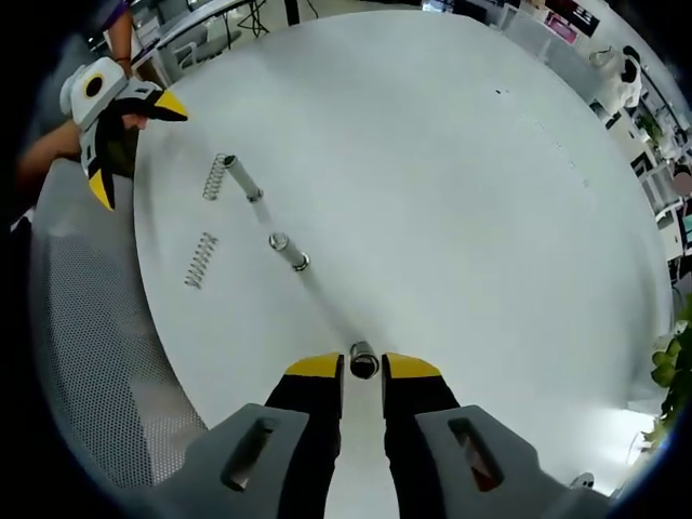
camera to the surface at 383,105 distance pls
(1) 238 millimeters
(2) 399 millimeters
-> 1
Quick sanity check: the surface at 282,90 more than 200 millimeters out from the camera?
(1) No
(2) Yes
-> 2
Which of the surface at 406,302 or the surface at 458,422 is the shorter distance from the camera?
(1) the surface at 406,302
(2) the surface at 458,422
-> 2
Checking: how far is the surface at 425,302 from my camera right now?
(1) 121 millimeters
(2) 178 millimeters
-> 2
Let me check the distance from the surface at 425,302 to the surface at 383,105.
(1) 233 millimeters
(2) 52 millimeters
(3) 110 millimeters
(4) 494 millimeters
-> 1
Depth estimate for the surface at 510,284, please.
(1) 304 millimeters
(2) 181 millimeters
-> 2
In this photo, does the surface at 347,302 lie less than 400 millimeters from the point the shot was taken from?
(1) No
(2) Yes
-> 2
